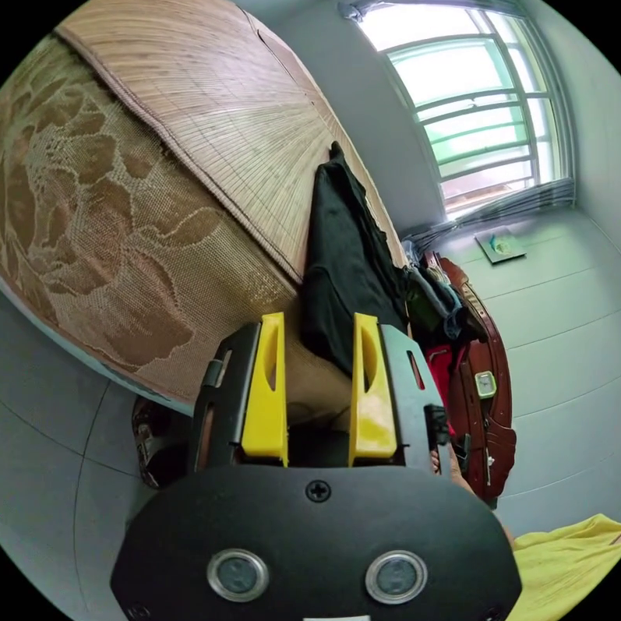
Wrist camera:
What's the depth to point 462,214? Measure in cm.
219.8 cm.
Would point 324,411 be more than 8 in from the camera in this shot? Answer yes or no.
Yes.
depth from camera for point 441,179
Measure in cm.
198.5 cm.
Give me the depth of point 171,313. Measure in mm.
144 mm.
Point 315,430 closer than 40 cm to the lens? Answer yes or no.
Yes.
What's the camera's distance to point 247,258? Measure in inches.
6.7 in.
